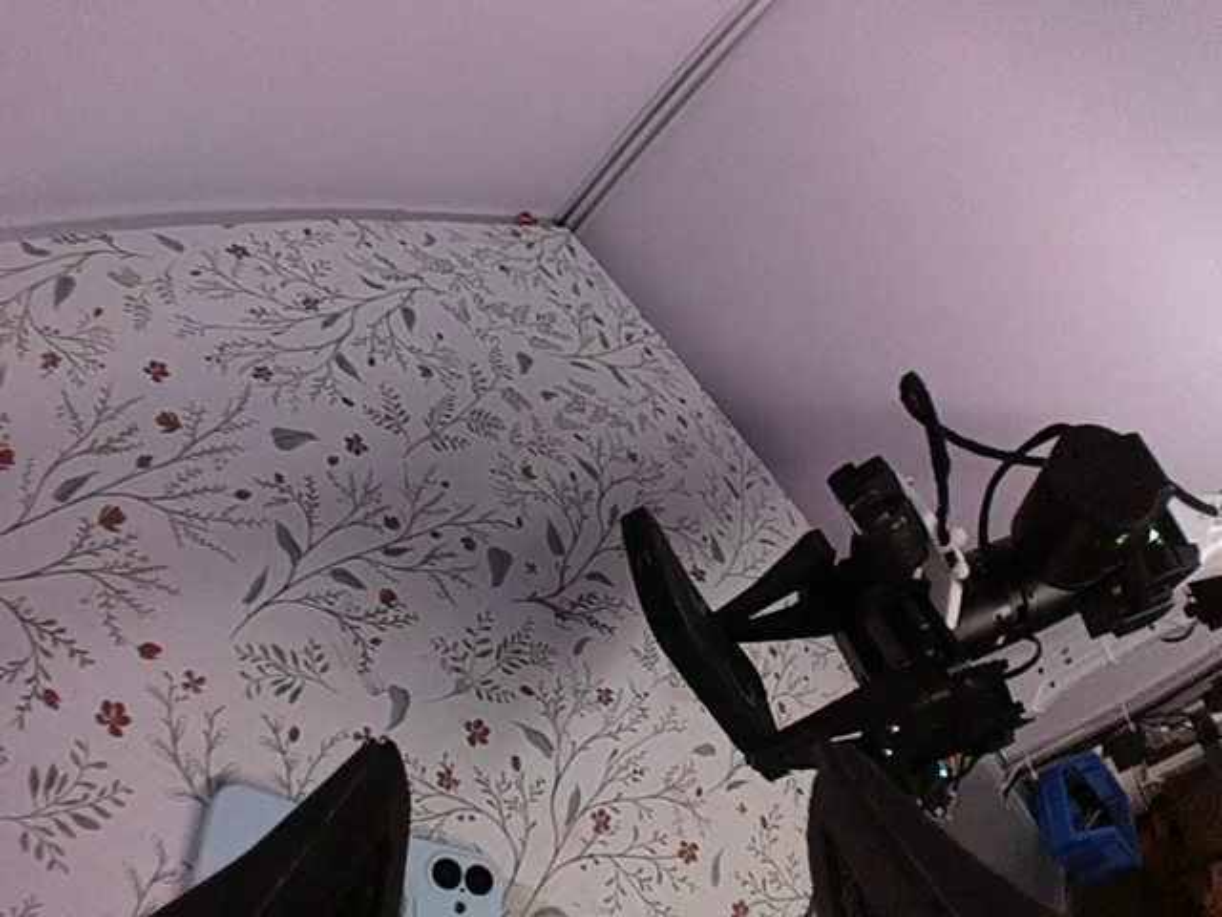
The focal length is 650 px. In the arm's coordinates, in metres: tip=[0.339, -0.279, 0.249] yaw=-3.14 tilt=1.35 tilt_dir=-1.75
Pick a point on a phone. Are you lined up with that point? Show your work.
Phone: pixel (451, 879)
Spot straight below the gripper: (272, 882)
Error right in the image ≈ 0.084 m
Error up in the image ≈ 0.022 m
Image right, in the arm's axes = (cos(yaw), sin(yaw)) = (cos(-3.14), sin(-3.14)) = (-1.000, -0.002)
Image up, in the arm's axes = (-sin(yaw), cos(yaw)) = (0.002, -1.000)
Move = error right · image right + error up · image up = 0.084 · (-1.000, -0.002) + 0.022 · (0.002, -1.000) = (-0.084, -0.022) m
Goal = tip + move = (0.339, -0.279) + (-0.084, -0.022) = (0.255, -0.301) m
Length of the move = √((-0.084)² + (-0.022)²) = 0.087 m
Lined up (within 0.02 m)? 0.087 ≥ 0.02, so no
